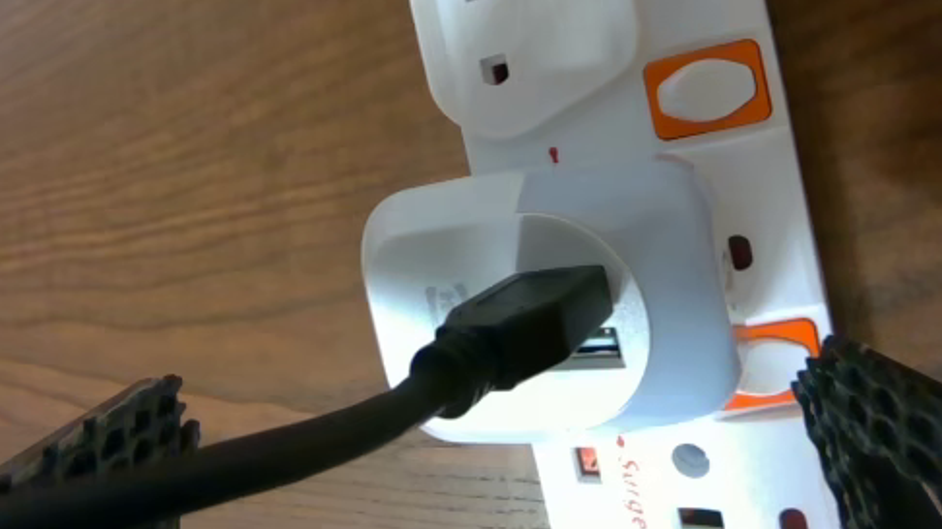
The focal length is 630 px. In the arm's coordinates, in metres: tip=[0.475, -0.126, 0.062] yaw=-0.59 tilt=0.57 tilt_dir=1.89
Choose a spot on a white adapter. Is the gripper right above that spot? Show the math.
White adapter: pixel (596, 37)
Spot straight below the gripper: (505, 383)
Error right in the picture ≈ 0.006 m
Error up in the picture ≈ 0.061 m
Picture right, in the arm's axes = (cos(yaw), sin(yaw)) = (cos(-0.59), sin(-0.59)) = (0.831, -0.556)
Picture up, in the arm's axes = (-sin(yaw), cos(yaw)) = (0.556, 0.831)
Move = error right * picture right + error up * picture up = 0.006 * (0.831, -0.556) + 0.061 * (0.556, 0.831) = (0.039, 0.047) m
Target = tip + move = (0.475, -0.126) + (0.039, 0.047) = (0.514, -0.079) m
Distance to move = sqrt(0.039^2 + 0.047^2) = 0.061 m
Lined up (within 0.02 m)? 0.061 >= 0.02, so no
